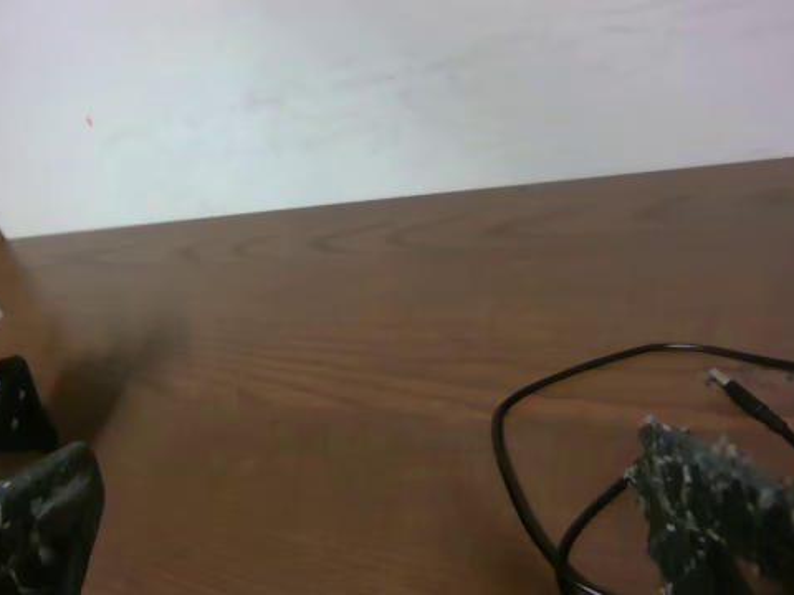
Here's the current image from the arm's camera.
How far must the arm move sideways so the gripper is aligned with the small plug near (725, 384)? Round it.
right 8 in
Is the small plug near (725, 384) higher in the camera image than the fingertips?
yes
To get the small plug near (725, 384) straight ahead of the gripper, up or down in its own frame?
down
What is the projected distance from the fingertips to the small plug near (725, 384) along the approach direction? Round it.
7 in
